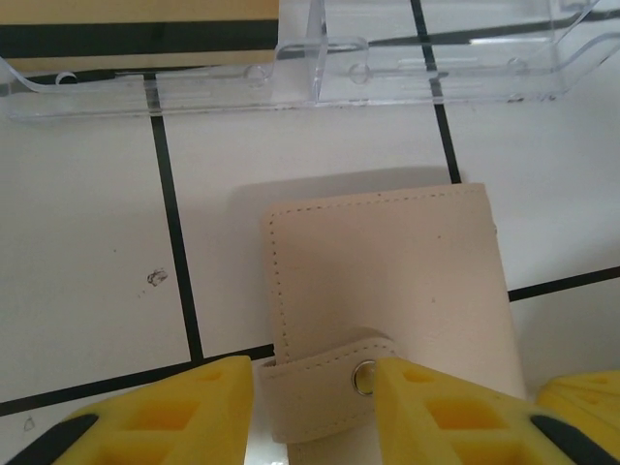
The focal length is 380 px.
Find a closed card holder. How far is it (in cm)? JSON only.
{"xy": [383, 281], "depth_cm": 11.4}
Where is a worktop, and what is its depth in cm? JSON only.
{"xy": [87, 291], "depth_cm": 12.0}
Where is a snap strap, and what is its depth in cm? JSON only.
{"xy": [310, 383], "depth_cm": 10.6}
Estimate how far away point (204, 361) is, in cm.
12.2
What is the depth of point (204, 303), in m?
0.124
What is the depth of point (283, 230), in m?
0.113
